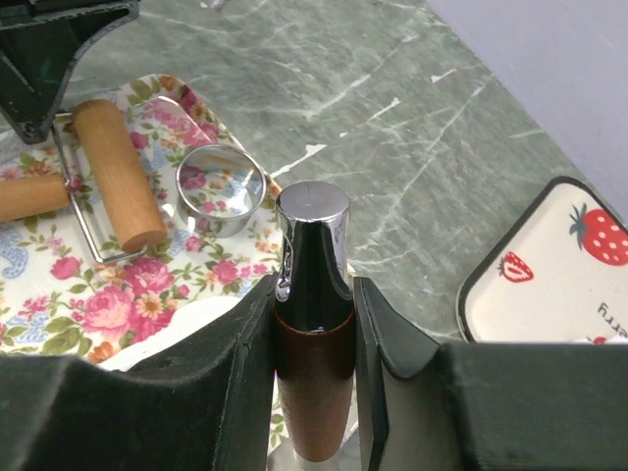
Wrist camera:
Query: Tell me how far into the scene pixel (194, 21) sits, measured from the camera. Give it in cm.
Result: 39.3 centimetres
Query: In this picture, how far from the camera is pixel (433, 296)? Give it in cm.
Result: 35.9 centimetres
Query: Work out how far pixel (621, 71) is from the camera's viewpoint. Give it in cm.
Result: 42.3 centimetres
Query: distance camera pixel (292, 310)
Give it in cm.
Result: 11.1 centimetres
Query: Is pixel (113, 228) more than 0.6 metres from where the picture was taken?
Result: no
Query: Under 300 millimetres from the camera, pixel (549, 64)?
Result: no
